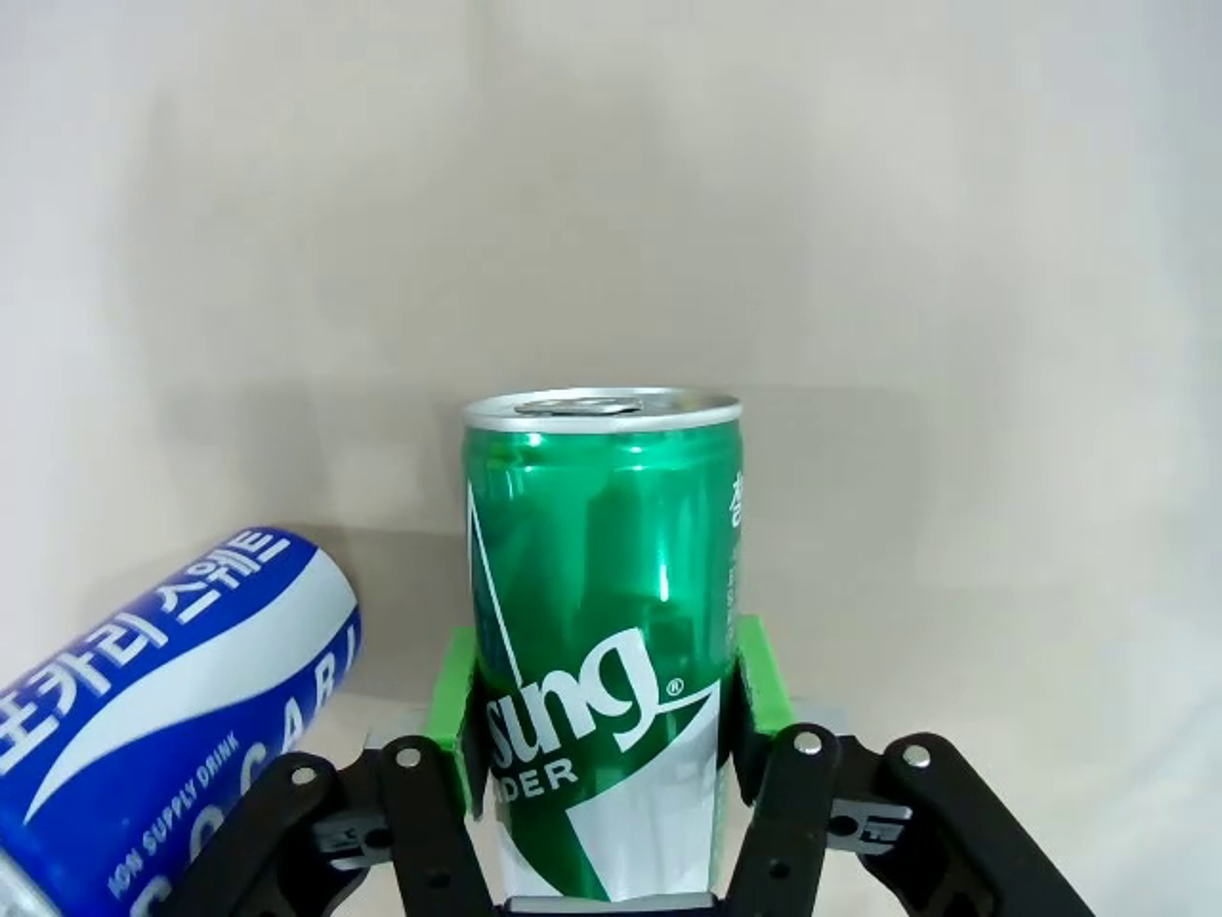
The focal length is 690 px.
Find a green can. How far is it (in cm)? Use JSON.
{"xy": [602, 575], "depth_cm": 10.9}
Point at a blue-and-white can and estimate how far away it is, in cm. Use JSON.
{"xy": [172, 719], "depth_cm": 9.9}
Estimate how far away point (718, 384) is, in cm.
16.7
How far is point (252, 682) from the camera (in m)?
0.12
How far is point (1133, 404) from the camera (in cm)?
16.4
